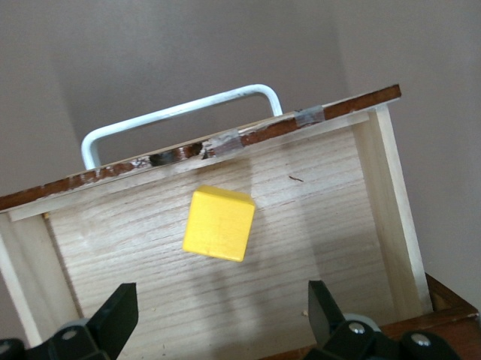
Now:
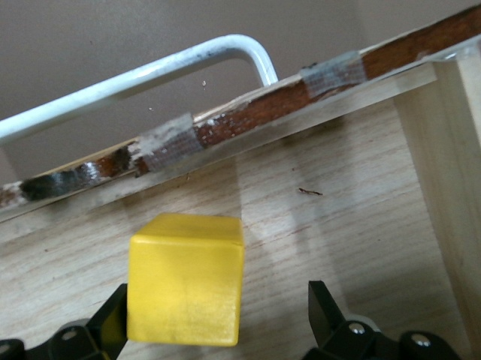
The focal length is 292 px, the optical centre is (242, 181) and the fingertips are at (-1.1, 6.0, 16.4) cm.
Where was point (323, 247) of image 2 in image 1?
[301, 214]
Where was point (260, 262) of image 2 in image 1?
[261, 221]
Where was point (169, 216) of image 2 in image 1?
[207, 187]
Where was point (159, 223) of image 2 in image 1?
[205, 188]
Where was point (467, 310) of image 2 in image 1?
[387, 261]
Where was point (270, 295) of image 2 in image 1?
[265, 243]
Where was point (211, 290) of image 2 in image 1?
[233, 227]
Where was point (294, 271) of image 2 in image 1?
[282, 228]
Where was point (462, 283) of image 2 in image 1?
[384, 243]
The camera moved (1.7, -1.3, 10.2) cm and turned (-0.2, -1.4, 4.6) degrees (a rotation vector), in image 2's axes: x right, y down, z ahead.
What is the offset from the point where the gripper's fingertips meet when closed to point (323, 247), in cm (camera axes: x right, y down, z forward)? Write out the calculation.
In image 1: (301, 214)
Lens distortion: small
Corrected for the turn = (301, 214) rotated by (0.2, 1.4, -4.6) degrees = (311, 208)
Shift in y = 208 - 247 = -39 px
Pixels from centre = 208 - 181 = 27 px
Depth = (focal length · move down - pixels from centre · move ahead) / shift = (292 · (-1.3) - 27 · 10.2) / (-39) = (-379.6 - 275.4) / (-39) = -655 / (-39) = 16.8 cm
Right of the camera = (x - centre x) · depth / focal length = (323 - 242) · 16.8 / 292 = 4.7 cm
Down from the camera = (y - centre y) · depth / focal length = (247 - 181) · 16.8 / 292 = 3.8 cm
Offset = (right, down, depth) - fingertips = (4.7, 3.8, 16.8) - (-1.1, 6.0, 16.4) = (5.8, -2.2, 0.4) cm
Between the fingers? no
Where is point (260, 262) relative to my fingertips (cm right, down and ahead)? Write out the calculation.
In image 1: (261, 221)
Lens distortion: small
Corrected for the turn = (261, 221) rotated by (0.2, 1.4, -4.6) degrees = (271, 218)
Shift in y = 218 - 262 = -44 px
Pixels from centre = 218 - 181 = 37 px
Depth = (focal length · move down - pixels from centre · move ahead) / shift = (292 · (-1.3) - 37 · 10.2) / (-44) = (-379.6 - 377.4) / (-44) = -757 / (-44) = 17.2 cm
Right of the camera = (x - centre x) · depth / focal length = (260 - 242) · 17.2 / 292 = 1.1 cm
Down from the camera = (y - centre y) · depth / focal length = (262 - 181) · 17.2 / 292 = 4.8 cm
Offset = (right, down, depth) - fingertips = (1.1, 4.8, 17.2) - (-1.1, 6.0, 16.4) = (2.2, -1.2, 0.8) cm
Between the fingers? maybe
